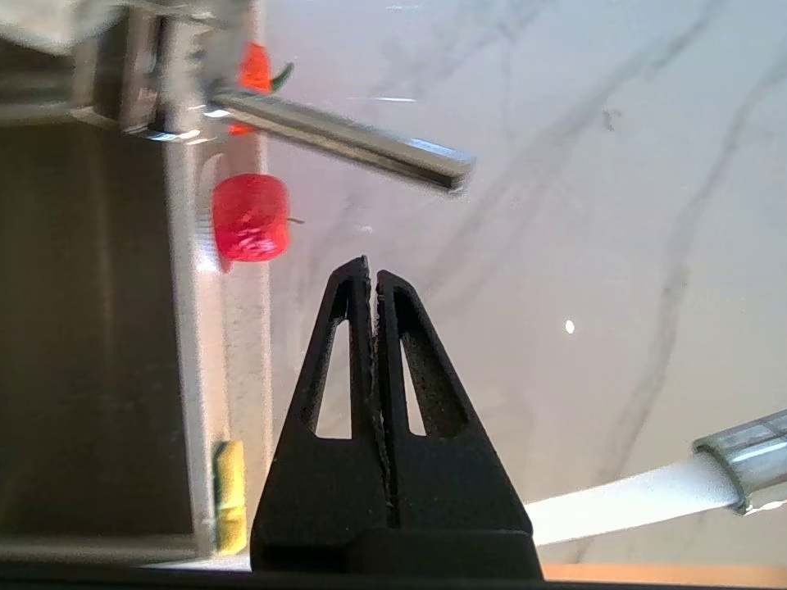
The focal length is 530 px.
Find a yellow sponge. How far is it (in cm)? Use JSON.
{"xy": [231, 505], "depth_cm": 51.4}
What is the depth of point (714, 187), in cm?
55.5
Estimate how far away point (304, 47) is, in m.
0.533
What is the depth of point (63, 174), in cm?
41.3
